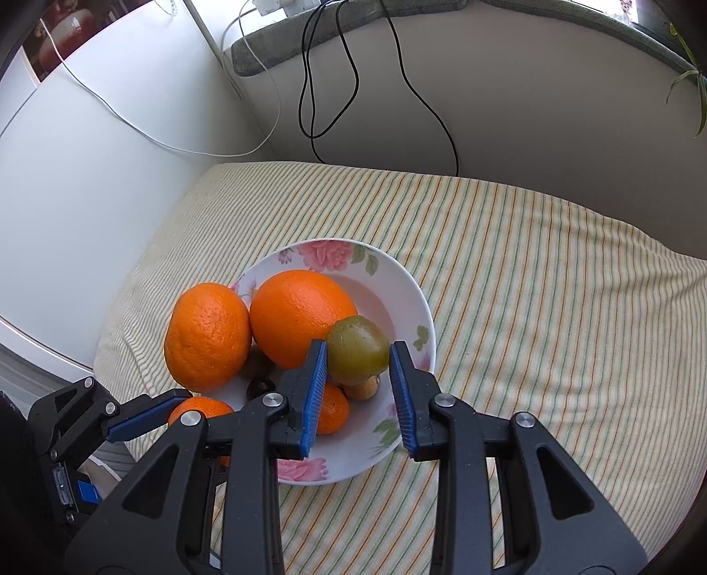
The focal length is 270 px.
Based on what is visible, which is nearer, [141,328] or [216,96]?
[141,328]

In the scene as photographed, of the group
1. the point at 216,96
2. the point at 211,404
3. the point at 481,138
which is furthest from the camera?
the point at 216,96

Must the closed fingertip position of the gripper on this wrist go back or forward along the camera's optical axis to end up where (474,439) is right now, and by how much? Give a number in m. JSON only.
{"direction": "back", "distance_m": 0.071}

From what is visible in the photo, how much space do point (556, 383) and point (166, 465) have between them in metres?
0.20

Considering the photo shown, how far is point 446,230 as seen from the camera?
22.1cm

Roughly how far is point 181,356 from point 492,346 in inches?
7.69

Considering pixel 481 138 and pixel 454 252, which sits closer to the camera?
pixel 454 252

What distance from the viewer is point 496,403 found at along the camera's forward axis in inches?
5.66

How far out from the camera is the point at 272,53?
0.31m

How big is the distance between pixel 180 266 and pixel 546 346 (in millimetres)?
407

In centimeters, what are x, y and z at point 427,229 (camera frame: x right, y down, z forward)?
(6.2, -4.3, 22.6)

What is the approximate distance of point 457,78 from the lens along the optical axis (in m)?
0.25

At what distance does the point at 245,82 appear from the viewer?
389 millimetres

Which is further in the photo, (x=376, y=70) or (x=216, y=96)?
(x=216, y=96)

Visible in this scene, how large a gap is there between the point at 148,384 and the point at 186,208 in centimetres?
29.8

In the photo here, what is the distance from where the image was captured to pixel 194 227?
0.35m

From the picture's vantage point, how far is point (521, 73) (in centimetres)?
20.2

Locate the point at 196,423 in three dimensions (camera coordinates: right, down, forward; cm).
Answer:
(-4.7, 4.2, 6.1)

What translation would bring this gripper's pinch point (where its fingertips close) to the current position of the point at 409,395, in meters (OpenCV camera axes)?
(0.017, 0.003, -0.045)

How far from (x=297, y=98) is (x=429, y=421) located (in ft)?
1.59

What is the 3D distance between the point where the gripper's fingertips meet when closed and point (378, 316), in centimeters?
5.8

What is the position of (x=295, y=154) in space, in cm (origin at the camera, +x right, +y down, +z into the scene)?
(-12.6, -26.4, 52.3)

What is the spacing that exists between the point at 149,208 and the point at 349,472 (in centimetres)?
49.5

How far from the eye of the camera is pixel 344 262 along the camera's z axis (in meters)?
0.20

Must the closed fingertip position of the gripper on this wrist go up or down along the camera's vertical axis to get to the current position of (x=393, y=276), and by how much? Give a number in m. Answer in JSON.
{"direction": "up", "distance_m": 0.038}

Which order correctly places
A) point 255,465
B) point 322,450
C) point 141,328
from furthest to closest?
point 141,328 > point 322,450 > point 255,465

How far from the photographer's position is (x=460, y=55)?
0.22 meters
